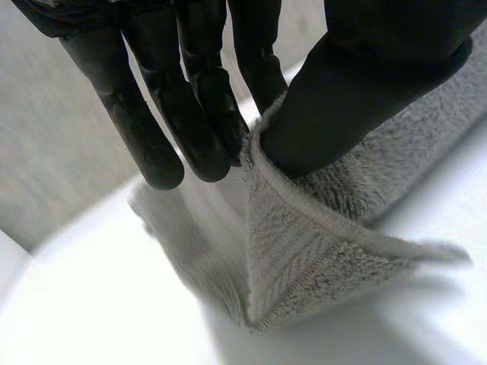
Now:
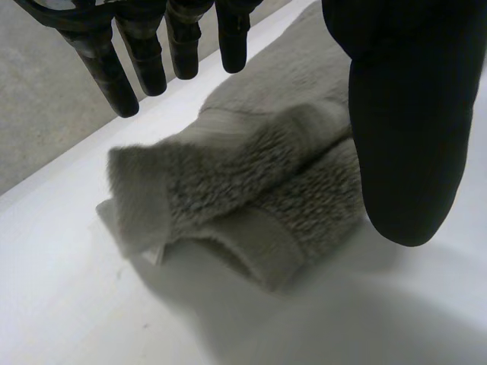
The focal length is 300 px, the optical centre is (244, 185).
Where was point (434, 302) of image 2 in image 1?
out of view
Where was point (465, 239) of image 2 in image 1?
out of view
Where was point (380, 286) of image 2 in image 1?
out of view
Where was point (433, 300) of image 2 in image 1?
out of view
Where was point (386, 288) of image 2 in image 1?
out of view
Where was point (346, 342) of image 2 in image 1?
out of view
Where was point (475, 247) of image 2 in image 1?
out of view
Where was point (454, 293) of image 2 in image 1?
out of view
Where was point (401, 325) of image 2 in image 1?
out of view
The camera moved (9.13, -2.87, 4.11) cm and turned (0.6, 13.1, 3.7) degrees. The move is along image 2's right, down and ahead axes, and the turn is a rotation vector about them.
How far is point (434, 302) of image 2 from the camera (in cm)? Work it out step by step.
Match in image 1: out of view, so can't triangulate
Depth by eye ≈ 17.4 cm
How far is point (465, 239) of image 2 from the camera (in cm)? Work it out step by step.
Match in image 1: out of view, so can't triangulate
Depth by eye ≈ 19.5 cm
